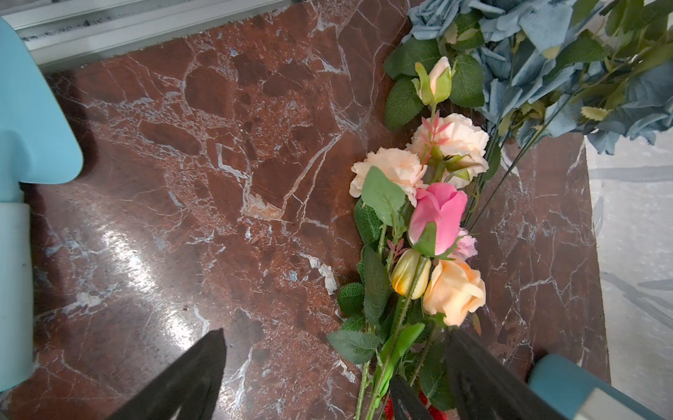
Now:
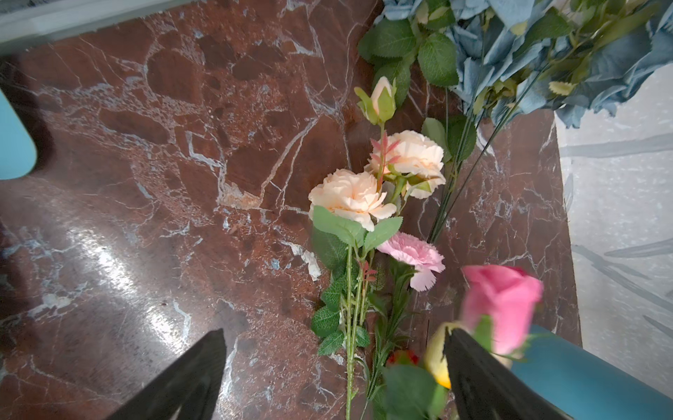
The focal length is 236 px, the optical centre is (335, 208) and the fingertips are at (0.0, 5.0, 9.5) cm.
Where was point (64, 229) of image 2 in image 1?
[100, 232]
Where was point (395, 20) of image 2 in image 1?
[423, 40]
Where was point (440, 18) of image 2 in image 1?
[468, 39]
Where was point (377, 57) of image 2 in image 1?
[402, 75]
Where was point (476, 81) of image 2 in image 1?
[503, 102]
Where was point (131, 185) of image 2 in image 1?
[163, 193]
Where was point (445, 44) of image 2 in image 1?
[471, 65]
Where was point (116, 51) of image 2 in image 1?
[158, 68]
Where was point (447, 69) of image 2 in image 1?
[473, 90]
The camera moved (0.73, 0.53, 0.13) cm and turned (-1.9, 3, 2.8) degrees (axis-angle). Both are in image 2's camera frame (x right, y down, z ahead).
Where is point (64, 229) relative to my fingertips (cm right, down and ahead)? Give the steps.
Same point in image 1: (100, 232)
Lens distortion: small, but non-square pixels can throw off triangulation
Depth by eye: about 15.8 cm
Right of the camera = (x - centre x) * depth / focal length = (64 - 335) * 15.8 / 236 = -18.1 cm
Down from the camera = (y - centre y) * depth / focal length = (229 - 208) * 15.8 / 236 = 1.4 cm
From the fingertips = (right, down, depth) - fingertips = (-18.1, 1.4, 15.8) - (0.0, 5.0, 9.5) = (-18.1, -3.6, 6.3) cm
If I closed now, would that point be between the fingertips? no
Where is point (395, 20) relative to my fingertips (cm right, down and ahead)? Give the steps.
Same point in image 1: (423, 40)
Lens distortion: small
With the camera's turn undone = (423, 40) rotated by (1.9, -3, -2.8) degrees = (403, 27)
Shift in x = 403 - 395 = 8 px, too small to triangulate
Depth by eye: about 21.1 cm
Right of the camera: about 5.4 cm
Down from the camera: about -15.8 cm
From the fingertips = (right, down, depth) - fingertips = (5.4, -15.8, 21.1) - (0.0, 5.0, 9.5) = (5.4, -20.8, 11.6) cm
If I closed now, would that point be between the fingertips? no
